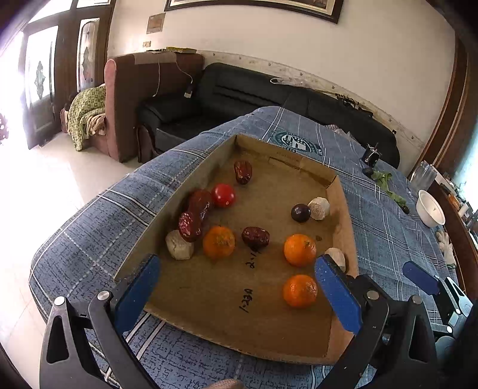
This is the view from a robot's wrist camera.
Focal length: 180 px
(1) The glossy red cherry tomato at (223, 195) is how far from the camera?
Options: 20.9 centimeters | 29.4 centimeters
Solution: 20.9 centimeters
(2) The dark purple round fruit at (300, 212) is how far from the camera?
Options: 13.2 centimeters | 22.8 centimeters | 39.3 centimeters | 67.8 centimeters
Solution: 22.8 centimeters
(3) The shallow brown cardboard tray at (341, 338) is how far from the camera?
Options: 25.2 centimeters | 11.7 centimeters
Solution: 11.7 centimeters
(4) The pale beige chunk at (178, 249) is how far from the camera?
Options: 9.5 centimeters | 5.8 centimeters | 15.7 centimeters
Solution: 15.7 centimeters
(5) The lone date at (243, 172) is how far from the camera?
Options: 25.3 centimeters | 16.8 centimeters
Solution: 25.3 centimeters
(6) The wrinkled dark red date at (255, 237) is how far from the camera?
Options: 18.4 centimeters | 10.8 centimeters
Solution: 18.4 centimeters
